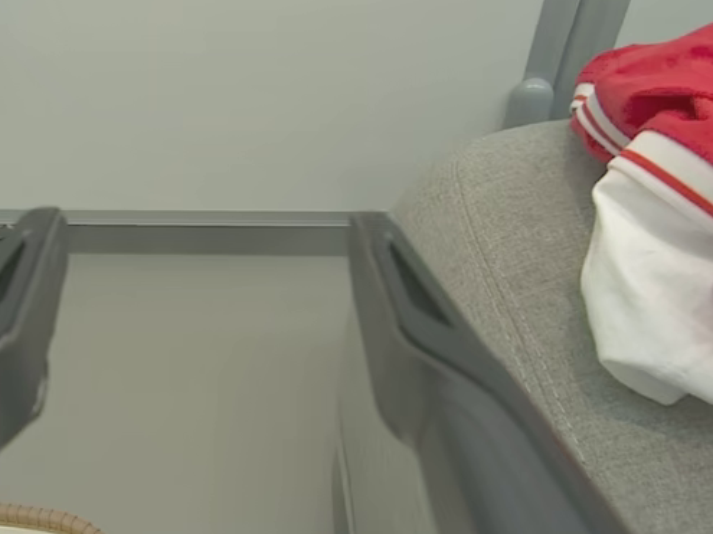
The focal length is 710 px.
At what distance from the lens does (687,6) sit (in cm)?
67.3

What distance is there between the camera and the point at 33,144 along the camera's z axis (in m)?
0.66

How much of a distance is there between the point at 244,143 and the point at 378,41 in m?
0.16

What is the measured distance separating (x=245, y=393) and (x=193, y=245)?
0.704ft

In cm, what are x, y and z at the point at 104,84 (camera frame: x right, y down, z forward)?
(-23.5, -17.2, 62.8)

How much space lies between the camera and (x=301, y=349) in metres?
0.72

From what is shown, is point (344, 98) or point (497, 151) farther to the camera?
point (344, 98)

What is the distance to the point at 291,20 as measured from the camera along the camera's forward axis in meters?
0.62

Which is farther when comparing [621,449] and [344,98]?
[344,98]

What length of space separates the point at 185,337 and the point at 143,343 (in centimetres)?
4.3

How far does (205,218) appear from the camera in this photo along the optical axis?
0.75 meters

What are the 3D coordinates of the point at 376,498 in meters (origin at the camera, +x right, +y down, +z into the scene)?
(0.008, 0.117, 0.388)

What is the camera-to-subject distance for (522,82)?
0.70 metres

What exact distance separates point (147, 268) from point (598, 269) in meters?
0.59

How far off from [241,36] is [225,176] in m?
0.16

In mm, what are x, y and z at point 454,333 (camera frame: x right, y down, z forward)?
(11, 8, 90)

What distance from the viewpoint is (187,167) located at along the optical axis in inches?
27.83

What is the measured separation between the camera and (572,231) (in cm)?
34.9

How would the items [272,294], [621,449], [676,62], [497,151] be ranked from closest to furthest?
[621,449], [676,62], [497,151], [272,294]

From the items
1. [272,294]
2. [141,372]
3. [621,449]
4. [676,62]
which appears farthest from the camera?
[272,294]

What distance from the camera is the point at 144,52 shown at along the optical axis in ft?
2.02

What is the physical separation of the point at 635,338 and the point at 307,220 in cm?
53.7

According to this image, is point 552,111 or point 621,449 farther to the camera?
point 552,111
